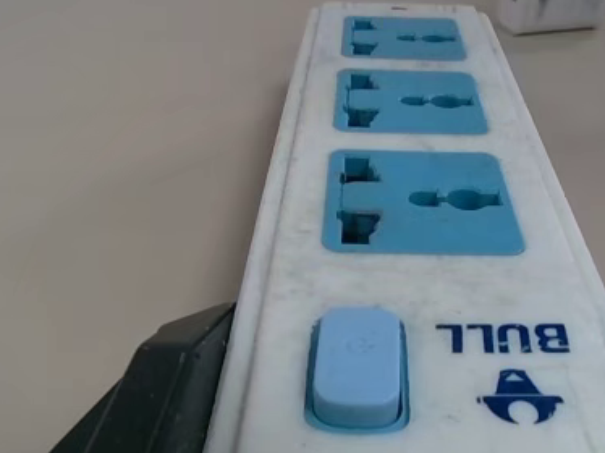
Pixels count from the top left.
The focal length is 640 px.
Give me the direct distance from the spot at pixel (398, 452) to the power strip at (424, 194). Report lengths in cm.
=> 5.6 cm
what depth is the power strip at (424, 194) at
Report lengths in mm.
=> 116 mm
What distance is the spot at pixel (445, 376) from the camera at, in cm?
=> 7.8 cm
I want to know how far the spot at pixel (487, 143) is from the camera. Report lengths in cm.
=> 13.0 cm
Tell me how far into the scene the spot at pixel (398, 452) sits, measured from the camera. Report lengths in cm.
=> 7.0 cm
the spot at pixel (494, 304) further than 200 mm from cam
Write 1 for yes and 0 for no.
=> 0
